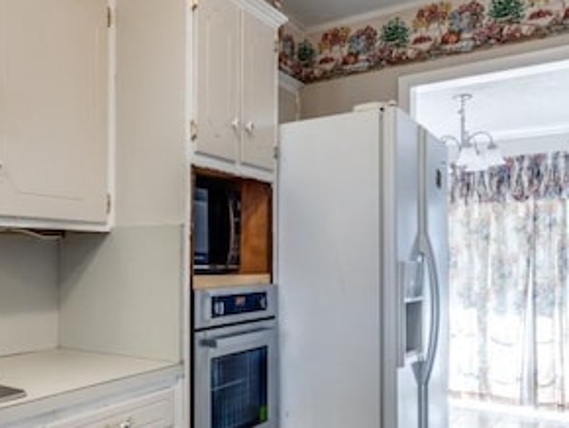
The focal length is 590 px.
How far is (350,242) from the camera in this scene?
2272 millimetres

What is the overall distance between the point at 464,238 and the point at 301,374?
4.07 metres

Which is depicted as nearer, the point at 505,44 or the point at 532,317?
the point at 505,44

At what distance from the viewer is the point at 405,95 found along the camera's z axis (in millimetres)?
3200

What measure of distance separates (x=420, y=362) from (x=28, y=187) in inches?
65.3

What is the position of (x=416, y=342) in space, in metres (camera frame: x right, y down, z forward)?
(0.51, 0.52, 2.47)

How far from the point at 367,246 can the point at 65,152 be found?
1.13m

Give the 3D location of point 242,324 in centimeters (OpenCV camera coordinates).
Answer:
(-16, 40, 213)

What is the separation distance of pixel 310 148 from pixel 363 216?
0.35 meters

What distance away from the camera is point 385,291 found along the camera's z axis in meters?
2.21

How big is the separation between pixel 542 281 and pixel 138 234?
4684 mm

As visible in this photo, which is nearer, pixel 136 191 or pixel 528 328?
pixel 136 191

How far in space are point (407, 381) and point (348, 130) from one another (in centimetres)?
98

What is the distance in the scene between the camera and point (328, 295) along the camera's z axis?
230cm

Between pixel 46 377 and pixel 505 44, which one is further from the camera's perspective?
pixel 505 44

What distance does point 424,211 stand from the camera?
2538 mm

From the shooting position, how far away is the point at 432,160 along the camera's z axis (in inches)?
106

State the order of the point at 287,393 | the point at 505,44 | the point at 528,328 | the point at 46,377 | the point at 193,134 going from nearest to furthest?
the point at 46,377 → the point at 193,134 → the point at 287,393 → the point at 505,44 → the point at 528,328

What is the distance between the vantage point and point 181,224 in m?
1.88

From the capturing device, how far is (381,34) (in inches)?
129

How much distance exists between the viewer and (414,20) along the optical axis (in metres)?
3.22

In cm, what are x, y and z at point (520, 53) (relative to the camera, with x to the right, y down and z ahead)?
(105, -72, 302)

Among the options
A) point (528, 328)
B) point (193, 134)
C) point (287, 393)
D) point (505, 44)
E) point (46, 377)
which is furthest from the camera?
point (528, 328)
